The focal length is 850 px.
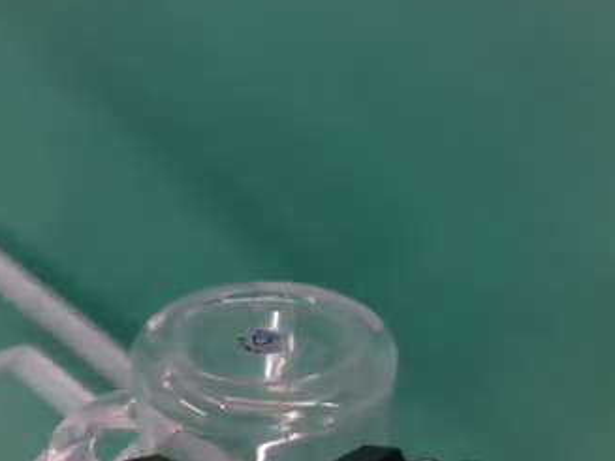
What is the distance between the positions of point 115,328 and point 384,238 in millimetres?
142

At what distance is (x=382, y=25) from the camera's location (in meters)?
0.403

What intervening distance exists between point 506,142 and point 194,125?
14.9 cm

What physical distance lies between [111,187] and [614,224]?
9.46 inches

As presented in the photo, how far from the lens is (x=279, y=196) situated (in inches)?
16.23

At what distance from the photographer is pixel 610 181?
401 mm

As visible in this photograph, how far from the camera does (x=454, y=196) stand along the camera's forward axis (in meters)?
0.406

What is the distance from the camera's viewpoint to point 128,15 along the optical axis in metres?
0.412

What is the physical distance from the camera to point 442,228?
0.408 meters

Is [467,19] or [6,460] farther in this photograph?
[6,460]

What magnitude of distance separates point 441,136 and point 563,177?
59 millimetres

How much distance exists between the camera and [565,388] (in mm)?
410

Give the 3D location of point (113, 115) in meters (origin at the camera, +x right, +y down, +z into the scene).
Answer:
(-0.095, -0.057, 0.416)

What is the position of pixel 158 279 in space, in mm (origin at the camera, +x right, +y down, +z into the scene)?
(-74, 24, 419)

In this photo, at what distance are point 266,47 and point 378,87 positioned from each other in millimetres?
57

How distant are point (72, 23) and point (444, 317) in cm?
23.1

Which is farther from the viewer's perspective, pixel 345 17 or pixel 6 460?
pixel 6 460

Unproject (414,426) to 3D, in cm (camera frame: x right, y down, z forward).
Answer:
(5.2, 9.6, 41.7)

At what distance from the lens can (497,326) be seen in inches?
16.13

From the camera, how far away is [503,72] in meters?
0.401
